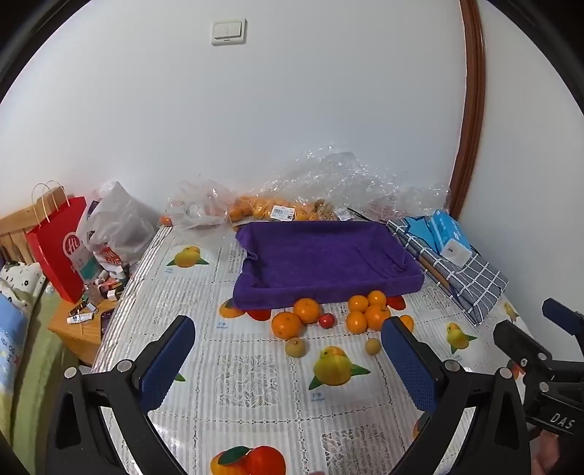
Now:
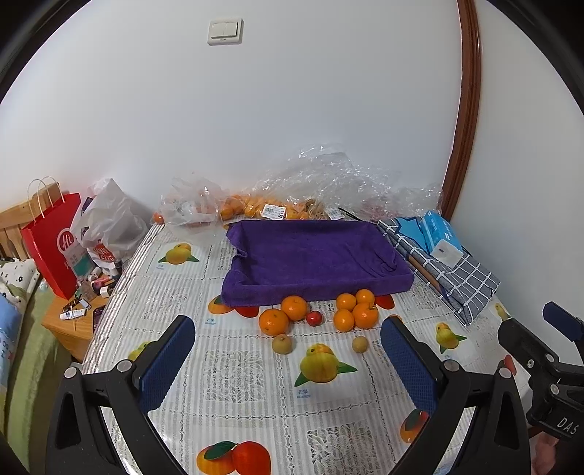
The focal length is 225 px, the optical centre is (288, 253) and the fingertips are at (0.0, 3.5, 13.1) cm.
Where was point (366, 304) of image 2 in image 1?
[378, 306]
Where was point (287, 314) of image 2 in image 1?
[299, 317]
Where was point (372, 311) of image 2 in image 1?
[384, 313]
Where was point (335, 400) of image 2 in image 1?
[349, 403]
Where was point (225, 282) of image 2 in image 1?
[236, 285]
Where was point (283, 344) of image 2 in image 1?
[296, 347]
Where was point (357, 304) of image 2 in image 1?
[369, 305]
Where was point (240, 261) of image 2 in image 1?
[251, 264]
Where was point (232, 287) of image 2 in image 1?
[244, 290]
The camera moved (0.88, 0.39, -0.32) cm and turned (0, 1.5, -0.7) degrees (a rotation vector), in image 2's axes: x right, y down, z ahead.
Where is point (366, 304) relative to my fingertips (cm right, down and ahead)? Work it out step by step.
In image 1: (378, 306)
Lens distortion: small
Without the rotation = (378, 306) rotated by (0, -1.5, 0.7) degrees = (371, 307)
Shift in x = 371 − 366 = 5 px, too small to triangulate
Depth by eye ≈ 32.5 cm
Right of the camera ≈ 11.9 cm
Down from the camera ≈ 7.9 cm
From the fingertips = (right, down, depth) − fingertips = (11.9, 7.9, 32.5) − (0.0, 3.5, 13.1) = (11.9, 4.4, 19.4) cm
Is that point where the fingertips would close? no
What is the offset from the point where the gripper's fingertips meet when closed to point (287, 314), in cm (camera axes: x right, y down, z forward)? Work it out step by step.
In image 1: (299, 317)
Lens distortion: small
Without the rotation = (299, 317) rotated by (0, -1.5, 0.7) degrees = (292, 317)
Shift in x = 292 − 287 = 5 px, too small to triangulate
Depth by eye ≈ 32.4 cm
Right of the camera ≈ -0.3 cm
Down from the camera ≈ 9.0 cm
From the fingertips = (right, down, depth) − fingertips = (-0.3, 9.0, 32.4) − (0.0, 3.5, 13.1) = (-0.3, 5.5, 19.3) cm
Is that point where the fingertips would close? no
